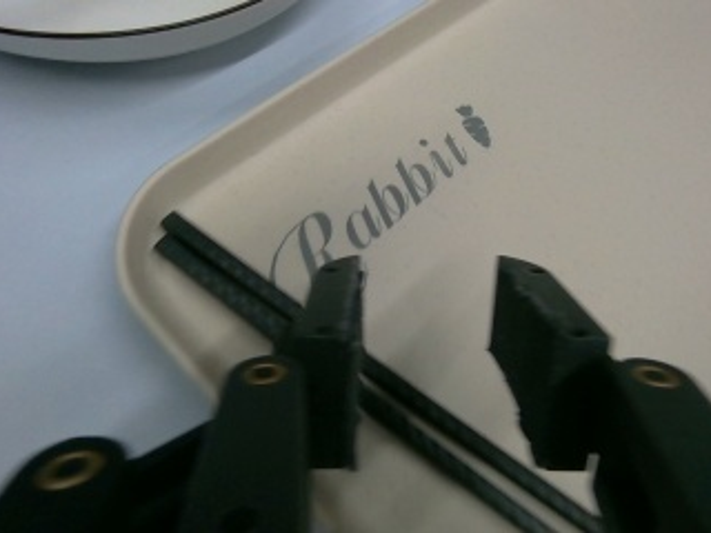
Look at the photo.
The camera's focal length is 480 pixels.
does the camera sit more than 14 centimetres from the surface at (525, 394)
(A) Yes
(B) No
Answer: B
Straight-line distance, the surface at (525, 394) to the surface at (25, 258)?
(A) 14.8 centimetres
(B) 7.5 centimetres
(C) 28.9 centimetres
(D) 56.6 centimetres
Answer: A
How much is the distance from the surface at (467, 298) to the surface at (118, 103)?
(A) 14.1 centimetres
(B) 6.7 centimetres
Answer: A
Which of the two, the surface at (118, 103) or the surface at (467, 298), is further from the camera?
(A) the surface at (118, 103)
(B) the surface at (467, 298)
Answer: A
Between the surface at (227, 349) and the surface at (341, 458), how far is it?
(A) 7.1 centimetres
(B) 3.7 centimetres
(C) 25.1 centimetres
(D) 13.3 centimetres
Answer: A
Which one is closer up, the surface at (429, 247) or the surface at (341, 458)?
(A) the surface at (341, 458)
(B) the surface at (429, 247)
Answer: A
